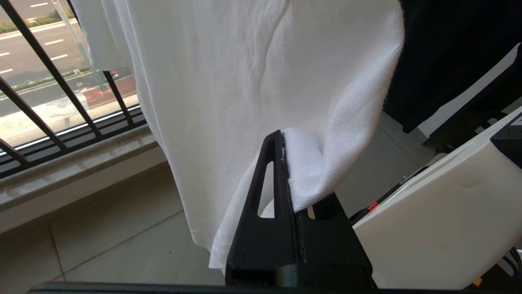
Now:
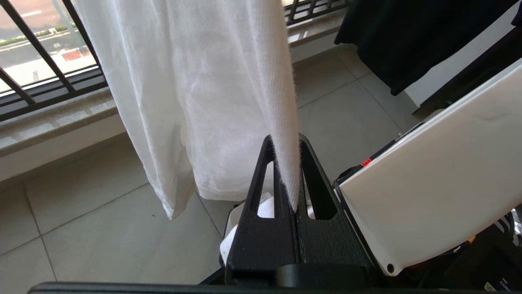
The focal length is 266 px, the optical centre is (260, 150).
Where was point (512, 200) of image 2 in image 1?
[501, 254]
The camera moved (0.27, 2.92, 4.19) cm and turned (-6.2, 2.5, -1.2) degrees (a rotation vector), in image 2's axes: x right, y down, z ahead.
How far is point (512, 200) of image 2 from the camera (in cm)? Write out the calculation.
In image 1: (501, 254)
Lens distortion: small
Corrected for the turn = (501, 254) rotated by (6.2, -2.5, 1.2) degrees = (471, 223)
Disparity in x = 471 - 512 = -41 px
Pixels from centre = 471 - 260 = 211 px
Depth = (focal length × move right - pixels from centre × move ahead) / disparity = (266 × 0.27 - 211 × 4.19) / (-41) = (71.82 - 884.09) / (-41) = -812.27 / (-41) = 19.8 cm
